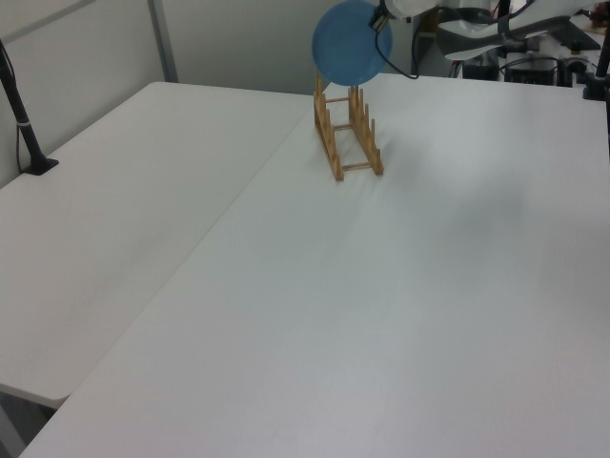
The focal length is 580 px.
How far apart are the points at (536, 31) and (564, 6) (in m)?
0.066
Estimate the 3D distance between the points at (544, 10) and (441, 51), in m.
0.218
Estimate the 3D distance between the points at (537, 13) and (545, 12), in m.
0.015
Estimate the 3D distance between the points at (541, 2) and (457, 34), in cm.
17.0
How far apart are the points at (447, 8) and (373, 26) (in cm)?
22.8
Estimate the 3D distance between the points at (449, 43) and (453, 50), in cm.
1.5
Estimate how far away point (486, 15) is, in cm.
109.6
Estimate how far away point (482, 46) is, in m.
1.077
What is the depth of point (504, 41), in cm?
104.7
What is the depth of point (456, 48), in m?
1.102
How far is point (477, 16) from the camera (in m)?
1.084
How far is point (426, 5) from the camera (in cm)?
105.9
